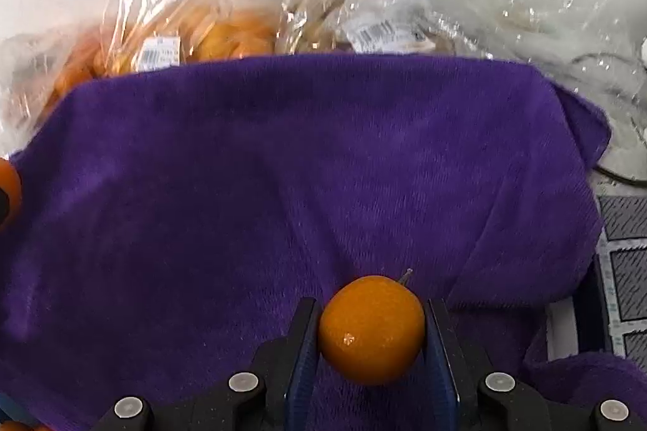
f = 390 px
- To get to the oval orange fruit at (372, 328) in this view, which way must the purple towel at (188, 202) slide, left or right?
A. left
B. right
- B. right
- Considering only the vertical axis of the image, is the oval orange fruit at (372, 328) down or up from the purple towel at (188, 202)?
A. down
B. up
- A. down
- Is the width of the oval orange fruit at (372, 328) too great for fingers that open to 0.5 inches?
A. Yes
B. No
- A. Yes
- Moving the oval orange fruit at (372, 328) so it sits at the purple towel at (188, 202): farther from the camera, or closer to the camera?
A. farther
B. closer
- A. farther
